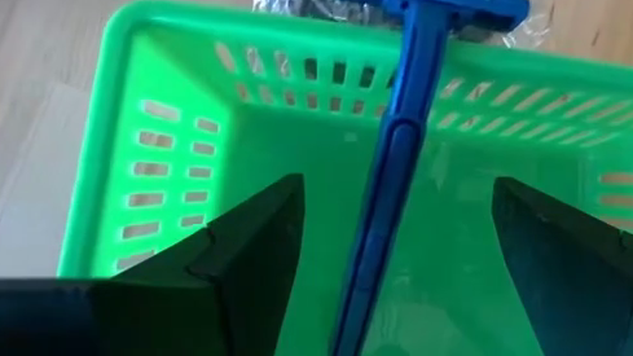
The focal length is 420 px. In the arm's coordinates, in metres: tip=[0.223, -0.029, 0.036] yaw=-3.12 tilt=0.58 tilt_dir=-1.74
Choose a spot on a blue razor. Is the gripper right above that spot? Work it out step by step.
Blue razor: pixel (398, 139)
Going straight down, the gripper lands at: (377, 207)
Offset right in the image ≈ -0.006 m, ignoring height (the point only appears right of the landing spot because of the viewpoint)
Offset up in the image ≈ 0.011 m
Image right, in the arm's axes = (cos(yaw), sin(yaw)) = (cos(-3.12), sin(-3.12)) = (-1.000, -0.022)
Image up, in the arm's axes = (-sin(yaw), cos(yaw)) = (0.022, -1.000)
Move = offset right × image right + offset up × image up = -0.006 × (-1.000, -0.022) + 0.011 × (0.022, -1.000) = (0.006, -0.011) m
Target = tip + move = (0.223, -0.029) + (0.006, -0.011) = (0.229, -0.040) m
Distance to move = √(0.006² + (-0.011)²) = 0.013 m
Lined up (within 0.02 m)? 0.013 < 0.02, so yes
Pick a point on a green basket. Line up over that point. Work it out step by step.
Green basket: pixel (153, 87)
Going straight down, the gripper lands at: (377, 207)
Offset right in the image ≈ -0.060 m
Offset up in the image ≈ 0.026 m
Image right, in the arm's axes = (cos(yaw), sin(yaw)) = (cos(-3.12), sin(-3.12)) = (-1.000, -0.022)
Image up, in the arm's axes = (-sin(yaw), cos(yaw)) = (0.022, -1.000)
Move = offset right × image right + offset up × image up = -0.060 × (-1.000, -0.022) + 0.026 × (0.022, -1.000) = (0.061, -0.025) m
Target = tip + move = (0.223, -0.029) + (0.061, -0.025) = (0.284, -0.054) m
Distance to move = √(0.061² + (-0.025)²) = 0.066 m
Lined up already (within 0.02 m)? 0.066 ≥ 0.02, so no
